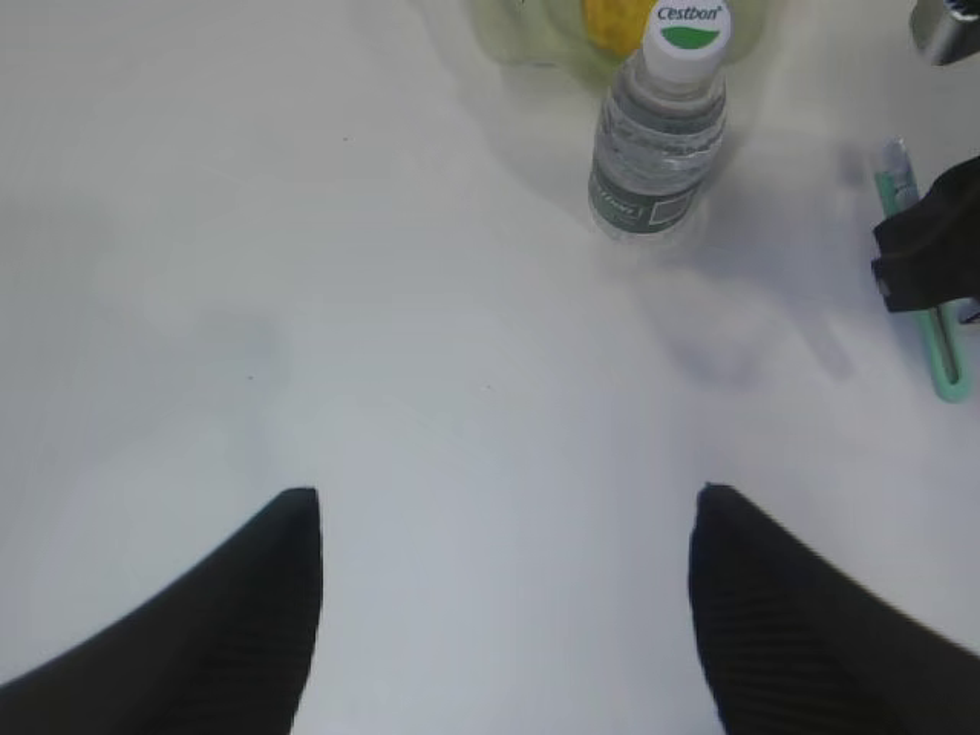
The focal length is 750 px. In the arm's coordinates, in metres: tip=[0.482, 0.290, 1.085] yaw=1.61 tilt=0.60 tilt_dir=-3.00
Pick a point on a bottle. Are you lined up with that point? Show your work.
Bottle: pixel (662, 118)
Going straight down, the gripper lands at: (536, 525)
Offset right in the picture ~ 0.057 m
Offset up in the picture ~ 0.173 m
Picture right, in the arm's axes = (cos(yaw), sin(yaw)) = (cos(1.61), sin(1.61)) = (-0.039, 0.999)
Picture up, in the arm's axes = (-sin(yaw), cos(yaw)) = (-0.999, -0.039)
Move = offset right * picture right + offset up * picture up = 0.057 * (-0.039, 0.999) + 0.173 * (-0.999, -0.039) = (-0.175, 0.050) m
Goal = tip + move = (0.482, 0.290) + (-0.175, 0.050) = (0.307, 0.340) m
Length of the move = sqrt((-0.175)**2 + 0.050**2) = 0.182 m
Lined up (within 0.02 m)? 0.182 >= 0.02, so no
